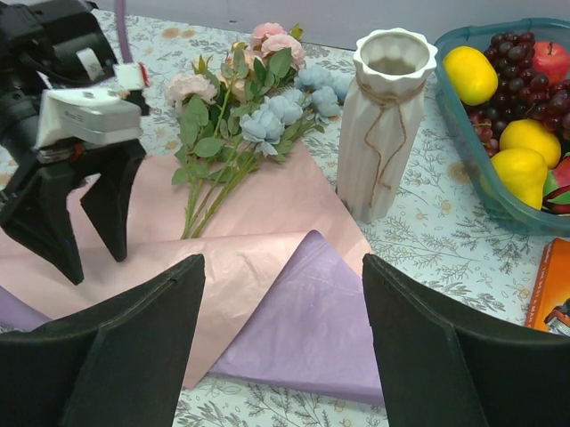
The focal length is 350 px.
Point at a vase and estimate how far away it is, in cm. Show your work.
Position in the image: (394, 60)
Endpoints: (342, 115), (416, 134)
Apparent span = sqrt((416 - 342)^2 + (134 - 115)^2) = 76 px
Actual span: about 7.4 cm
Depth = focal length * actual span / apparent span = 350 * 7.4 / 76 = 34.1 cm
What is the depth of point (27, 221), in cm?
28.9
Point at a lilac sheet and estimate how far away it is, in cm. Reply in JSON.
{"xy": [305, 342], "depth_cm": 36.6}
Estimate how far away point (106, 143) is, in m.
0.24
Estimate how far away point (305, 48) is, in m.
0.69
